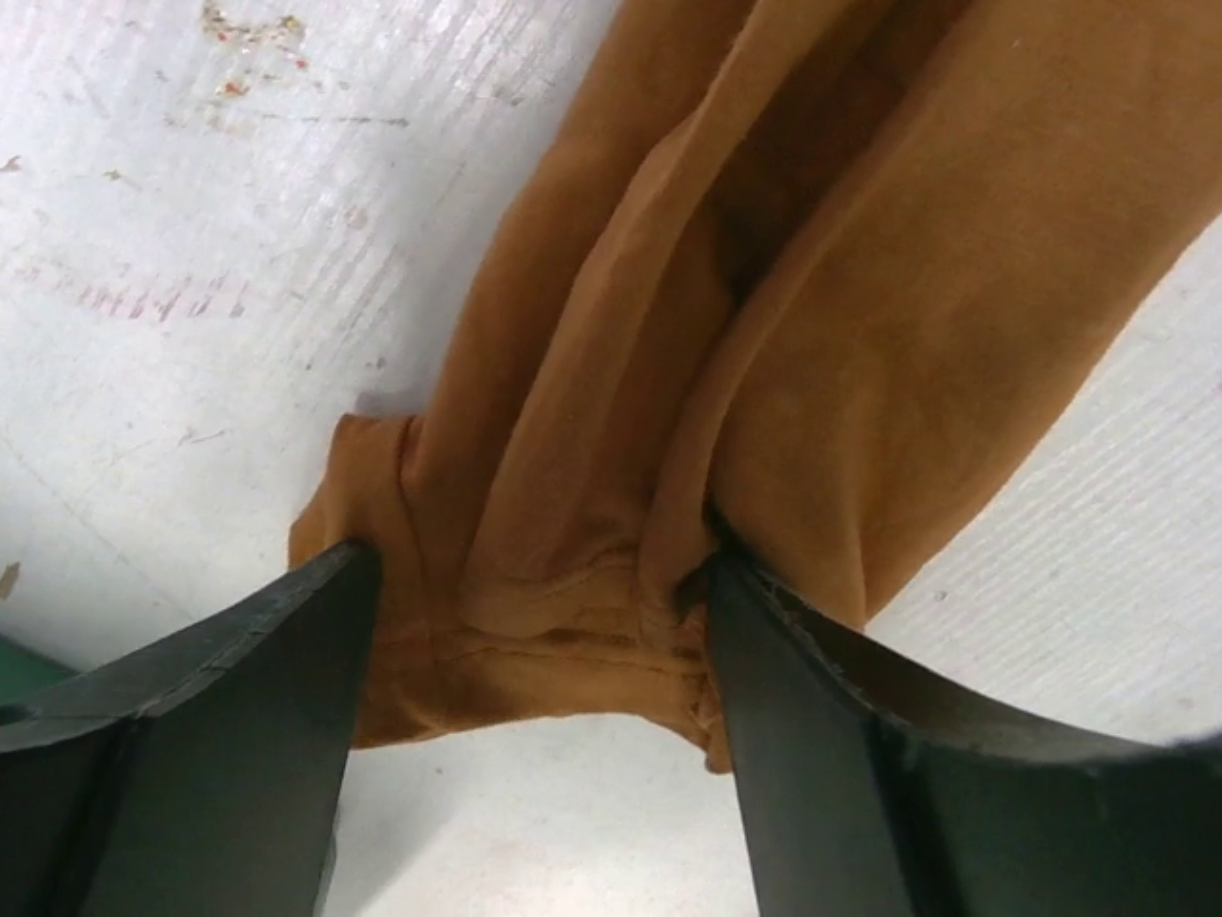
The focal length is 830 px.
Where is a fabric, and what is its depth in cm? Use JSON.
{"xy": [865, 201], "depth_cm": 11.2}
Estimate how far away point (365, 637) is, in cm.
14.1
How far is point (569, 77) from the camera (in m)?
0.12
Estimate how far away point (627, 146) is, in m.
0.11
